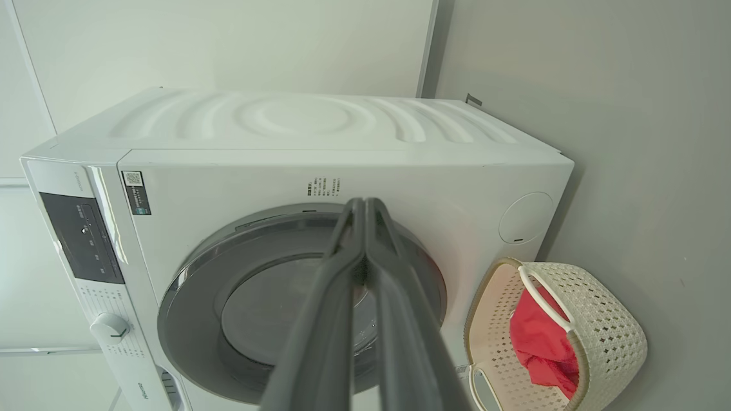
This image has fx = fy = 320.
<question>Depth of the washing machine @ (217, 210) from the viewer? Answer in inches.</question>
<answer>Approximately 15.2 in</answer>
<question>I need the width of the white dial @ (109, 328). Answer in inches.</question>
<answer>Approximately 1.8 in</answer>
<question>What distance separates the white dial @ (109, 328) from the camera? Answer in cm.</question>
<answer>Approximately 43.6 cm</answer>
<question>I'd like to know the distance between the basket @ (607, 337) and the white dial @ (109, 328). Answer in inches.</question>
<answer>Approximately 25.2 in</answer>
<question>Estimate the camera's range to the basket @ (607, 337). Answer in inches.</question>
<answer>Approximately 13.8 in</answer>
